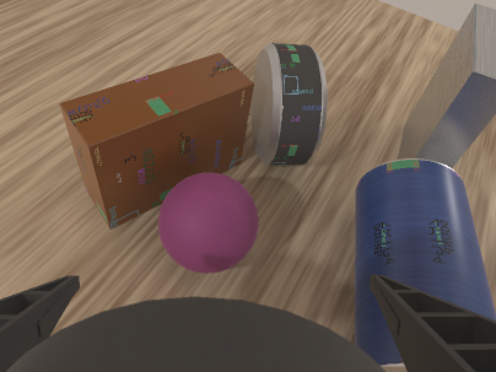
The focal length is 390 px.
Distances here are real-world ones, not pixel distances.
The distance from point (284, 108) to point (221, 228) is 0.084 meters.
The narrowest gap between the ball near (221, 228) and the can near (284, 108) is 0.034 meters.
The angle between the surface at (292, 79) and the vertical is 64 degrees.
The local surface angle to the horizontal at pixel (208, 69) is 0 degrees.
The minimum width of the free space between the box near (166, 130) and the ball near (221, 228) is 0.014 meters.
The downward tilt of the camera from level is 52 degrees.
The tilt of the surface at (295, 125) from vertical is 24 degrees.
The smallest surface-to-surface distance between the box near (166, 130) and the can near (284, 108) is 0.012 meters.
